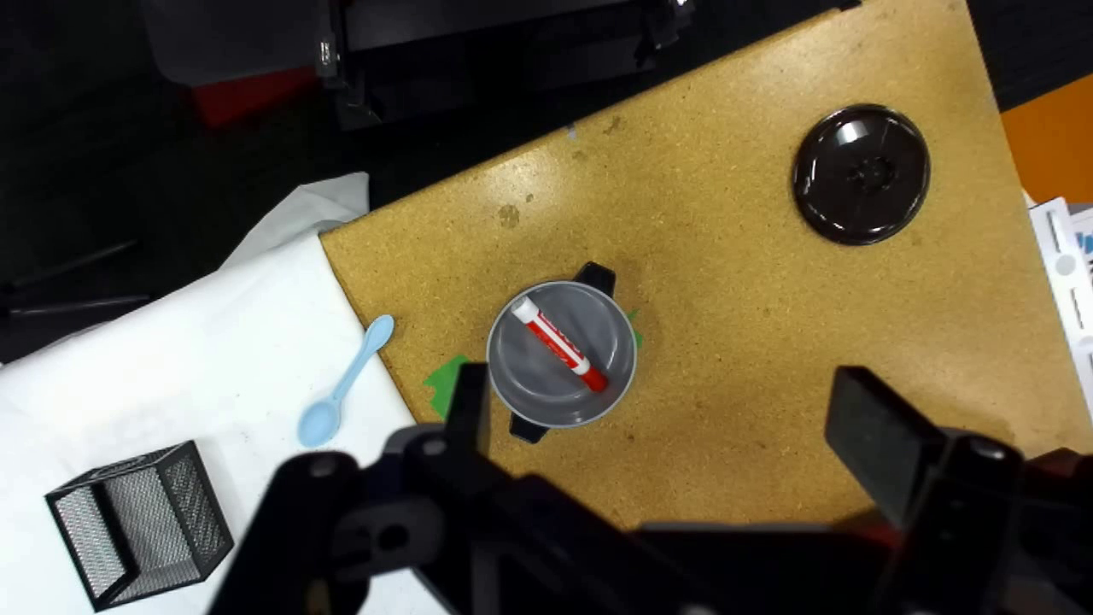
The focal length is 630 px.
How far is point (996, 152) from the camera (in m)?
0.557
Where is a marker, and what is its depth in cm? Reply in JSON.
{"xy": [559, 344], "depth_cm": 52.4}
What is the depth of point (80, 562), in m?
0.536
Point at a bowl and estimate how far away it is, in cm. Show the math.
Location: (540, 381)
Edges: (501, 399), (621, 310)
Size in the image = √((621 − 501)² + (399 − 310)²) = 149 px
Actual size ≈ 13.3 cm
Depth = focal length × actual size / size in the image = 630 × 13.3 / 149 = 56.2 cm
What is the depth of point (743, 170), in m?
0.553
